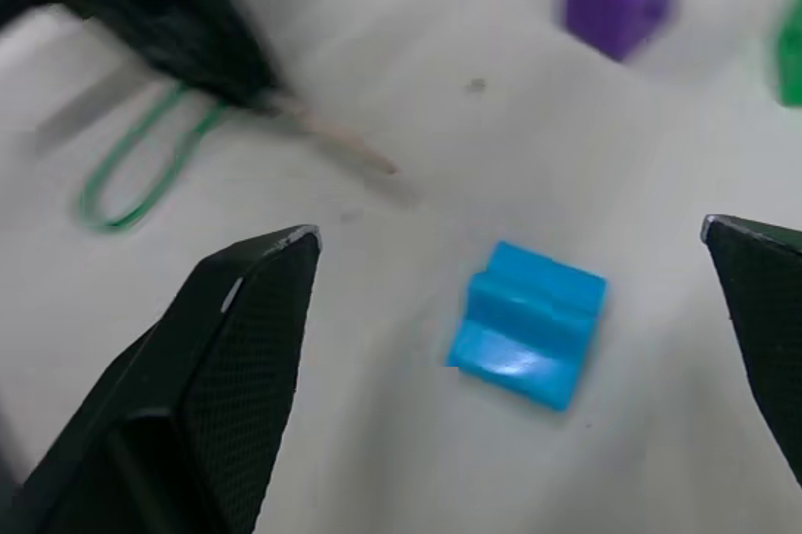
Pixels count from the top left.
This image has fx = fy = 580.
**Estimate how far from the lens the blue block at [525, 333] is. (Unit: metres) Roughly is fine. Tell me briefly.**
The z-distance from the camera to the blue block at [525, 333] is 0.13 m.

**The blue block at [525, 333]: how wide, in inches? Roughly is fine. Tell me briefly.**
A gripper closing on the blue block at [525, 333] needs an opening of about 1 in.

